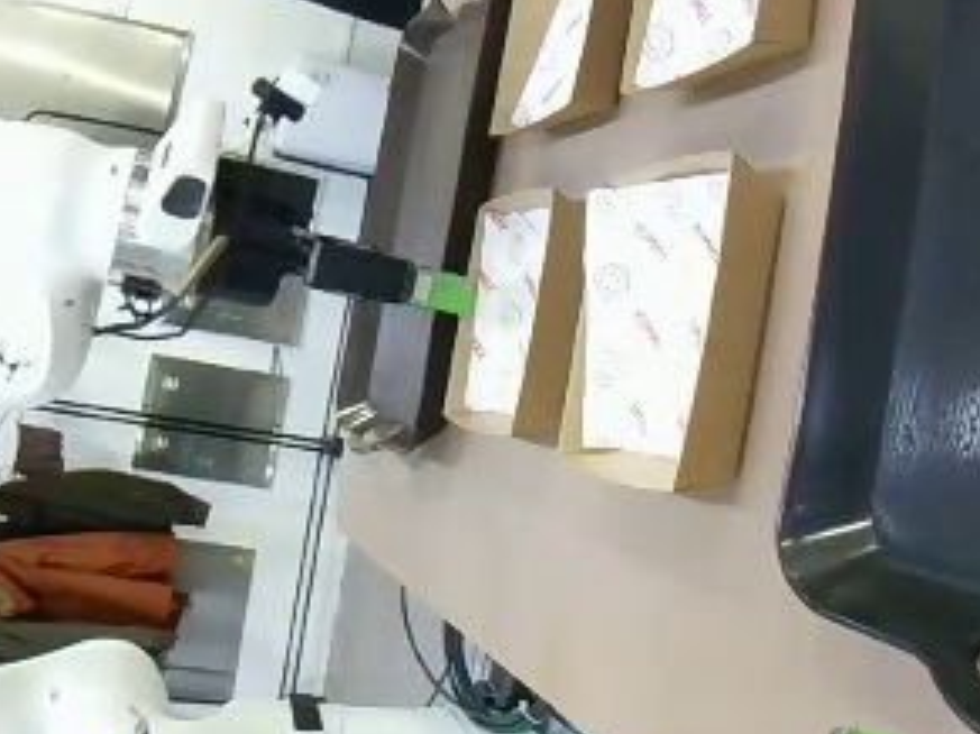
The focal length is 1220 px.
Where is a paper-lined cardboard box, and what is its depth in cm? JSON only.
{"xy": [530, 237], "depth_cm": 72.8}
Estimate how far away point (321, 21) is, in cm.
408.3
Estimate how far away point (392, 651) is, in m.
3.560
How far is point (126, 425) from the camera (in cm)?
403.1
